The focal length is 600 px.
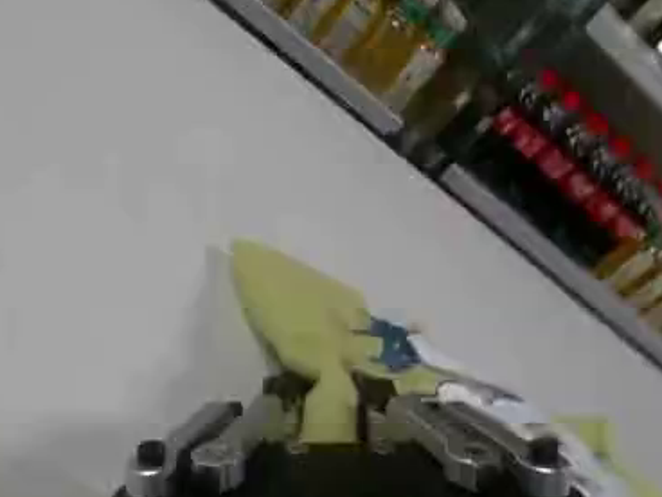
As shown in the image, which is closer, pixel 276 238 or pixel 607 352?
pixel 276 238

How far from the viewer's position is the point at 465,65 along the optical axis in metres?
1.019

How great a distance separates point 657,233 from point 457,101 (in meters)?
0.559

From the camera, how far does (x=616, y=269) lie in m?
1.275

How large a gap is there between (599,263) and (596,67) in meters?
0.433

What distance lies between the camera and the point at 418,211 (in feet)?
1.697

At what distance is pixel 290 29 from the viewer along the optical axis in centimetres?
100.6

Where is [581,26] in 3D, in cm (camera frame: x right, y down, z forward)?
(39.3, -35.0, 95.4)

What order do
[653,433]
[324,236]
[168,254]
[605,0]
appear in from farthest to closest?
[605,0] > [653,433] > [324,236] > [168,254]

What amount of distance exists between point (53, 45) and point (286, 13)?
808mm

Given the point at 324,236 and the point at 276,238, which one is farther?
the point at 324,236

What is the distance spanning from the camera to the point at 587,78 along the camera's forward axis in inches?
53.47

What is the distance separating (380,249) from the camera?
1.298 ft

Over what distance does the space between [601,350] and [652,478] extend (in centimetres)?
19.6

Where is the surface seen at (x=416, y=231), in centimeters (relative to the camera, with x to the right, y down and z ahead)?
(6.6, -1.4, 47.3)

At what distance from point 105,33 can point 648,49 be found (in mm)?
1066

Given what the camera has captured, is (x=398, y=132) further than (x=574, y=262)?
No

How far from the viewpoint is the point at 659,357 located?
4.447 ft

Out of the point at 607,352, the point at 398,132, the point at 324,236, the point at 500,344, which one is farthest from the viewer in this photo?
the point at 398,132

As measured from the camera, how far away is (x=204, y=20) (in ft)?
1.557

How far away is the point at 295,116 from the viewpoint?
0.466 metres

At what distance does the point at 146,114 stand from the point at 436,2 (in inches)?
34.51

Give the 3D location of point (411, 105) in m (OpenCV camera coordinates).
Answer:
(0.144, -0.262, 1.095)
